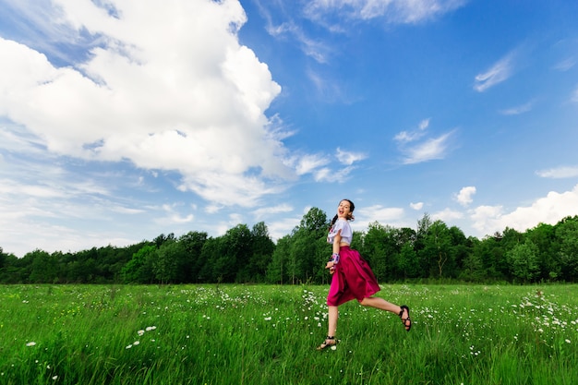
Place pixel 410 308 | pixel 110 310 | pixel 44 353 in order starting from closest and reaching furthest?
1. pixel 44 353
2. pixel 110 310
3. pixel 410 308

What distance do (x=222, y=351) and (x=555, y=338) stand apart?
15.9ft

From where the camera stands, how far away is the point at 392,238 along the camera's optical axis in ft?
231

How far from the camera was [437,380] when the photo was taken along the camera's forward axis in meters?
3.11

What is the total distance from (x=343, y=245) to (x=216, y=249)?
254 ft

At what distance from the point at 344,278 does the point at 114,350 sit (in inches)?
134

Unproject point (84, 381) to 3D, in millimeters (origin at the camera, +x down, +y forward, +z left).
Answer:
(1683, 2545, 1818)

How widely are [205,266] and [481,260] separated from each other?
213 feet

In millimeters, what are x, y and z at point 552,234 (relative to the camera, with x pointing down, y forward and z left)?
(11462, 77250, -71138)

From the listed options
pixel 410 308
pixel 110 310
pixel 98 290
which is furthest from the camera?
pixel 98 290

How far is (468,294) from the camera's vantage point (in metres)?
12.8

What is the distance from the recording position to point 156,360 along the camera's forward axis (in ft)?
10.1

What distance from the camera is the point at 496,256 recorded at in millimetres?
63656

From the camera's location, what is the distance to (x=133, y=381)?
2.71 meters

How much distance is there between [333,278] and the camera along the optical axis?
4.94 meters

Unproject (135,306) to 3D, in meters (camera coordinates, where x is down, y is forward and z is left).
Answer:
(2.68, 6.70, 3.60)

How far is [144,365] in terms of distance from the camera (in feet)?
9.93

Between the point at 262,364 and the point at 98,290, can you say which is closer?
the point at 262,364

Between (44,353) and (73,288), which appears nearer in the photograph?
(44,353)

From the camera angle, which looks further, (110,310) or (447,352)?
(110,310)

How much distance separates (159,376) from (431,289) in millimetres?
18911

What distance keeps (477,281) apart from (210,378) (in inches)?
2129

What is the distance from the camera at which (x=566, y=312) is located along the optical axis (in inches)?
283
